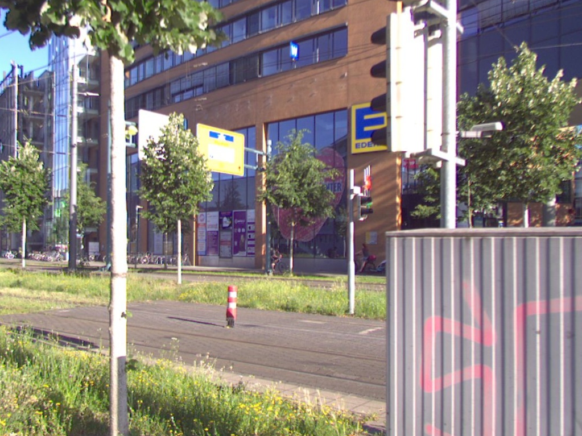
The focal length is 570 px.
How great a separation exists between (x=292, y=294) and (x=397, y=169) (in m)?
20.7

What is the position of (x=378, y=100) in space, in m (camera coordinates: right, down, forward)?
(0.66, -0.89, 4.62)

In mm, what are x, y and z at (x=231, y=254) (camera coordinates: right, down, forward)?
(-4645, 2795, 43614)

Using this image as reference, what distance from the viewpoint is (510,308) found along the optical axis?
1458 cm

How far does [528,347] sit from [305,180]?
2139 cm

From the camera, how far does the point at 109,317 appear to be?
12502 mm

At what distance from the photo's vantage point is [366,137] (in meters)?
36.5

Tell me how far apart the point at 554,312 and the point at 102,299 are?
11.9 m

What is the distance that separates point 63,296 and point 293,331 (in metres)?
9.94

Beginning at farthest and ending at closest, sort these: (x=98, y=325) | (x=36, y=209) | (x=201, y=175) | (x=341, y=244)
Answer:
(x=341, y=244)
(x=36, y=209)
(x=201, y=175)
(x=98, y=325)

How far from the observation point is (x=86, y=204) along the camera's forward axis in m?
42.8

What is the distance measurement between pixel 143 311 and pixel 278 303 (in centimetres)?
369

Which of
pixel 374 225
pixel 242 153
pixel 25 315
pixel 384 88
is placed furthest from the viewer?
pixel 374 225

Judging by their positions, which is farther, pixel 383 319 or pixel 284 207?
pixel 284 207

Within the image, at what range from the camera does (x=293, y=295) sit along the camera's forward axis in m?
14.6

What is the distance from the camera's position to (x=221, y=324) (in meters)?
11.6

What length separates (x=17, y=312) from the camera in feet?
42.3

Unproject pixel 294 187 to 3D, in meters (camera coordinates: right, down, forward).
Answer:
(0.14, -1.55, 30.68)

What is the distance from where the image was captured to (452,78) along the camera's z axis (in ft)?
15.7

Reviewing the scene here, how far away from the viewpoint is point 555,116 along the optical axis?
14.3 m

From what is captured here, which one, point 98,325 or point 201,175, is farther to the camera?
point 201,175

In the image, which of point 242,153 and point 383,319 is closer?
point 383,319

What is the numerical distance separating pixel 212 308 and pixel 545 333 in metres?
7.64
